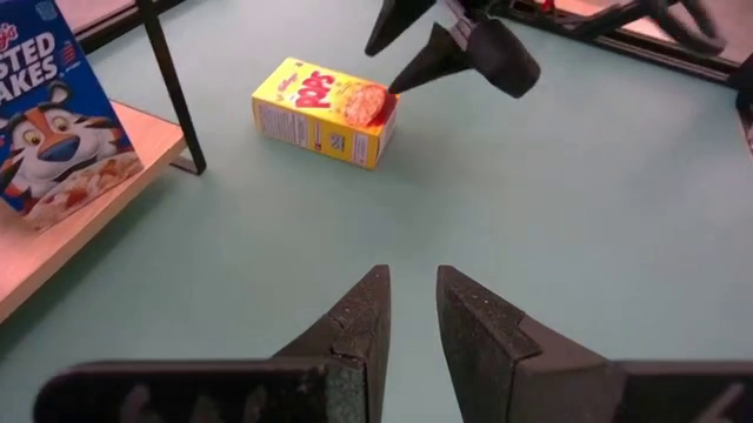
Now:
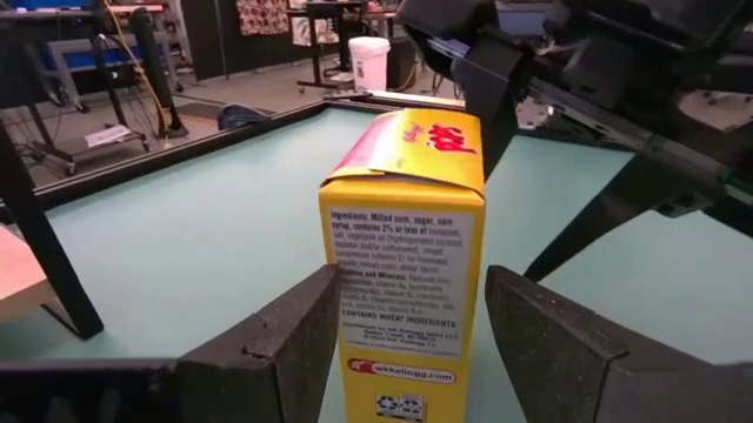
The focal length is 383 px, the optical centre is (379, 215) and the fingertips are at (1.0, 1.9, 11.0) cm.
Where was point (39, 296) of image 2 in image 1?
[171, 156]
